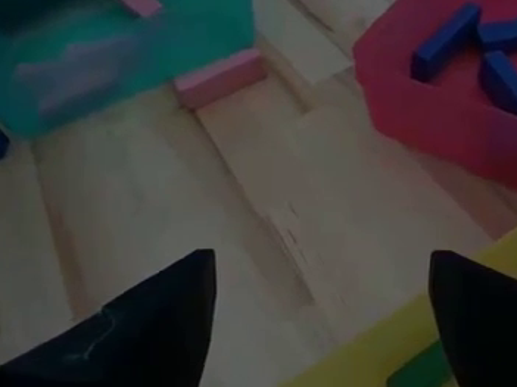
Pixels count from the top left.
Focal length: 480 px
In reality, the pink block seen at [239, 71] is 2.9 centimetres wide.
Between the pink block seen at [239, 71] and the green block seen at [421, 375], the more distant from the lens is the pink block.
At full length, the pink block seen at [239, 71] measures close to 7.7 centimetres.
